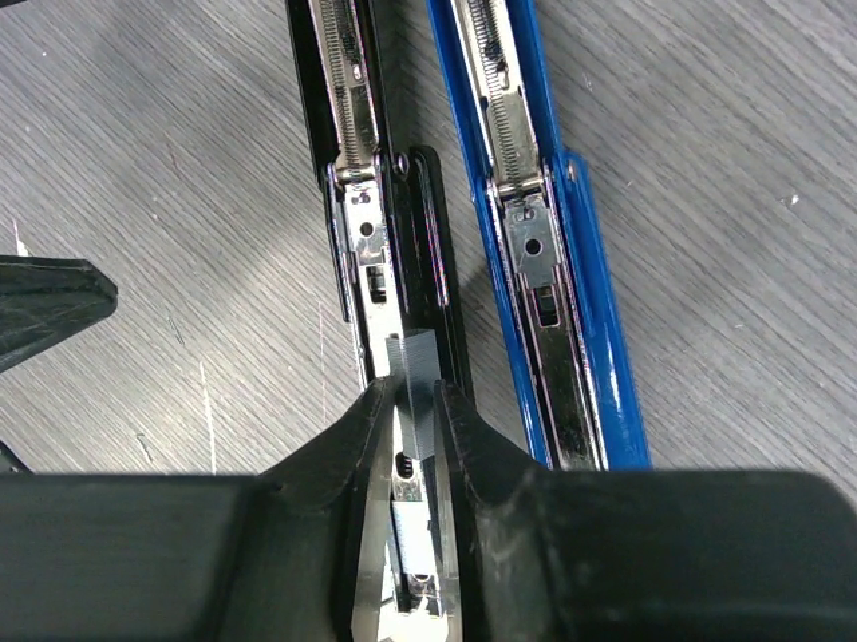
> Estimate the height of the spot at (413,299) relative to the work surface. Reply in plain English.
Its height is 2.4 centimetres.
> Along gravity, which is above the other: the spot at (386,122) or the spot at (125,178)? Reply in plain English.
The spot at (386,122) is higher.
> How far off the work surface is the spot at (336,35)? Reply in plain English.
It's 2.1 centimetres up.
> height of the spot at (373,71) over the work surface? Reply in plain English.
It's 2.1 centimetres up.
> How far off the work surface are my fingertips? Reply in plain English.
I'd estimate 2.9 centimetres.
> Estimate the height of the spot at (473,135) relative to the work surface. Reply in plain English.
It's 2.3 centimetres up.
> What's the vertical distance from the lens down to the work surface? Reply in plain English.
The camera is at 16.1 centimetres.
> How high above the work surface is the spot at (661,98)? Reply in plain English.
Its height is 0.0 centimetres.
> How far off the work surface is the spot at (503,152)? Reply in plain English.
It's 2.3 centimetres up.
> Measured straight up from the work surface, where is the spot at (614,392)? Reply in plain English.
Its height is 1.8 centimetres.
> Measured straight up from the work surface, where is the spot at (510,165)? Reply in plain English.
It's 2.4 centimetres up.
